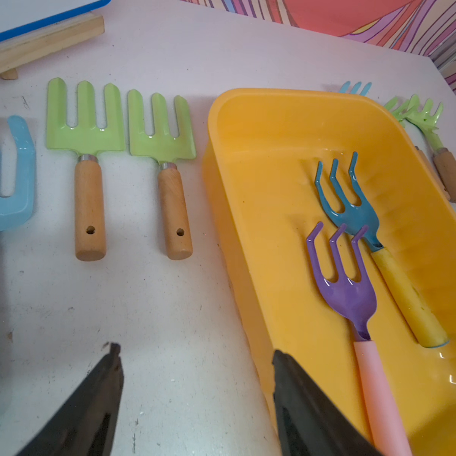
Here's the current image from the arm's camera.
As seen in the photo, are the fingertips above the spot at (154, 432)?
yes
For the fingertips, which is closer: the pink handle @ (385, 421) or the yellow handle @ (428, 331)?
the pink handle
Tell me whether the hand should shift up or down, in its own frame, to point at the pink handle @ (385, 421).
down
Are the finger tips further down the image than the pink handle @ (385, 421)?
no
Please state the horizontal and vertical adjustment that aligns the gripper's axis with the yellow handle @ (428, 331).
9.4 inches to the right and 4.7 inches down
